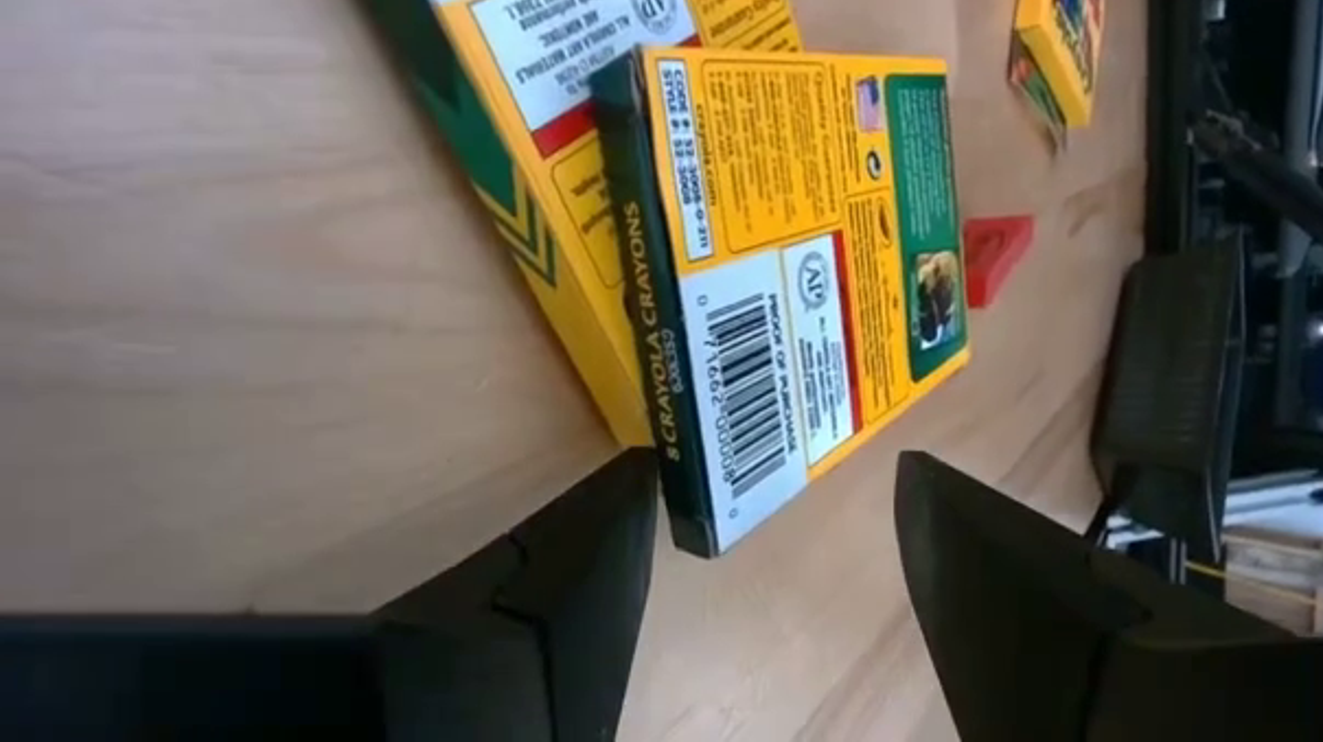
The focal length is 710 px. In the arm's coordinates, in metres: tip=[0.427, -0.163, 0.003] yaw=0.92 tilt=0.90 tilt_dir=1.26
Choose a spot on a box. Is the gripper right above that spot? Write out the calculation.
Box: at (776, 152)
Going straight down, the gripper lands at: (770, 478)
Offset right in the picture ~ 0.001 m
Offset up in the picture ~ 0.050 m
Picture right, in the arm's axes = (cos(yaw), sin(yaw)) = (cos(0.92), sin(0.92)) = (0.606, 0.796)
Picture up, in the arm's axes = (-sin(yaw), cos(yaw)) = (-0.796, 0.606)
Move = offset right * picture right + offset up * picture up = 0.001 * (0.606, 0.796) + 0.050 * (-0.796, 0.606) = (-0.039, 0.031) m
Goal = tip + move = (0.427, -0.163) + (-0.039, 0.031) = (0.388, -0.132) m
Length of the move = sqrt((-0.039)**2 + 0.031**2) = 0.050 m
Lined up (within 0.02 m)? 0.050 >= 0.02, so no
